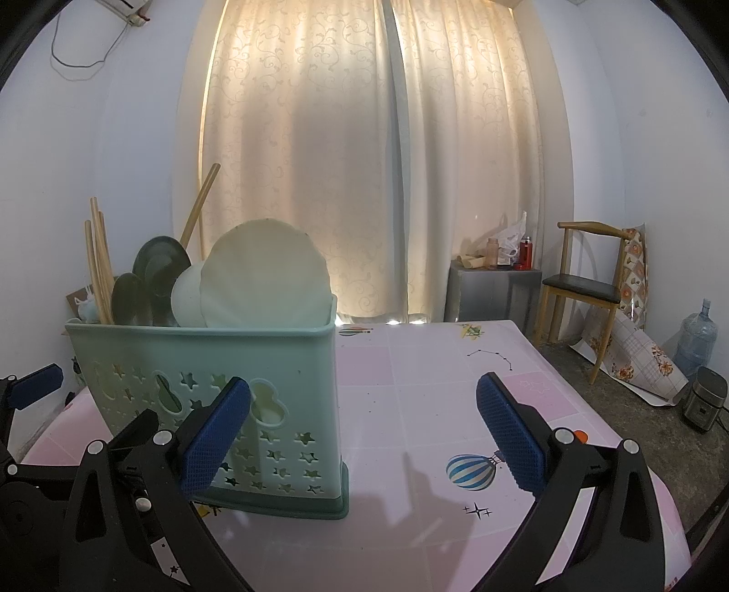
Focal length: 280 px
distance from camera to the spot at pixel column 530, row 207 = 1.31m
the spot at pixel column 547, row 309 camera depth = 1.24m
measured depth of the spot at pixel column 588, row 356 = 1.09m
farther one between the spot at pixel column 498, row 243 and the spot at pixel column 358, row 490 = The spot at pixel column 498, row 243
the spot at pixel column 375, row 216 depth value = 1.31m
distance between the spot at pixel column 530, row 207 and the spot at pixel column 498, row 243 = 0.36m
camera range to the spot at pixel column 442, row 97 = 1.08m
